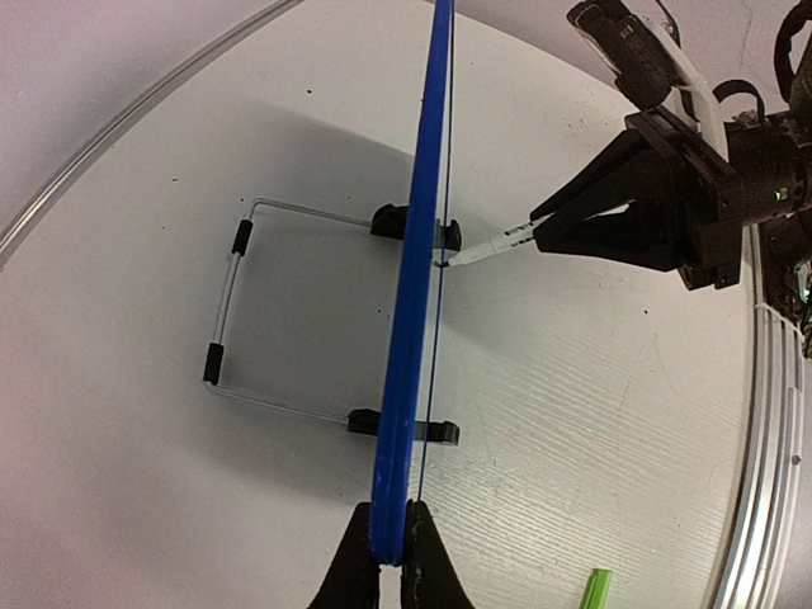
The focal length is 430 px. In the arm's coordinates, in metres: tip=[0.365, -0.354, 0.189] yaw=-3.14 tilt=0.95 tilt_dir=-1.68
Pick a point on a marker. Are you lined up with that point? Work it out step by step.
Marker: at (489, 250)
Going straight down, the gripper lands at: (354, 511)
Gap right in the picture ≈ 0.066 m
Gap up in the picture ≈ 0.139 m
Picture right, in the arm's axes = (cos(yaw), sin(yaw)) = (cos(-3.14), sin(-3.14)) = (-1.000, -0.002)
Picture up, in the arm's axes = (-sin(yaw), cos(yaw)) = (0.002, -1.000)
Move = gap right × picture right + gap up × picture up = 0.066 × (-1.000, -0.002) + 0.139 × (0.002, -1.000) = (-0.066, -0.139) m
Target = tip + move = (0.365, -0.354) + (-0.066, -0.139) = (0.299, -0.493) m
Length of the move = √((-0.066)² + (-0.139)²) = 0.154 m
Lined up (within 0.02 m)? 0.154 ≥ 0.02, so no
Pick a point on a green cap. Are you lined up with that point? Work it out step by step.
Green cap: at (595, 591)
Going straight down, the gripper lands at: (354, 511)
Gap right in the picture ≈ 0.176 m
Gap up in the picture ≈ -0.075 m
Picture right, in the arm's axes = (cos(yaw), sin(yaw)) = (cos(-3.14), sin(-3.14)) = (-1.000, -0.002)
Picture up, in the arm's axes = (-sin(yaw), cos(yaw)) = (0.002, -1.000)
Move = gap right × picture right + gap up × picture up = 0.176 × (-1.000, -0.002) + (-0.075) × (0.002, -1.000) = (-0.176, 0.075) m
Target = tip + move = (0.365, -0.354) + (-0.176, 0.075) = (0.189, -0.279) m
Length of the move = √((-0.176)² + 0.075²) = 0.191 m
Lined up (within 0.02 m)? 0.191 ≥ 0.02, so no
